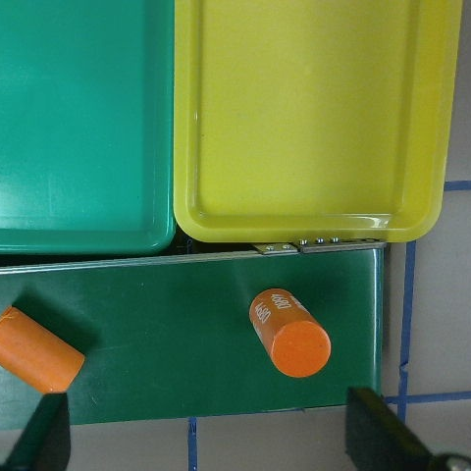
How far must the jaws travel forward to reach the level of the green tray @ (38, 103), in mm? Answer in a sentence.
In the pointing direction, the distance still to close between the jaws and the green tray @ (38, 103) is 302 millimetres.

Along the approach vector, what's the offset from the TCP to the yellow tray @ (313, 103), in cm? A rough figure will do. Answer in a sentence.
Moving straight along its axis, the tool tip reaches the level of the yellow tray @ (313, 103) after 31 centimetres.

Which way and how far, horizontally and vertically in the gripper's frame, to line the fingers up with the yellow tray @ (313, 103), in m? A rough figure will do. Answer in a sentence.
In the end effector's frame, pointing the fingers straight at the yellow tray @ (313, 103) calls for a shift of 0.13 metres to the right and 0.16 metres up.

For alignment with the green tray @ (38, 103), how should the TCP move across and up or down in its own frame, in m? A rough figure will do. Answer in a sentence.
The sideways and vertical offset from the gripper's axis to the green tray @ (38, 103) is 0.14 metres to the left and 0.15 metres up.

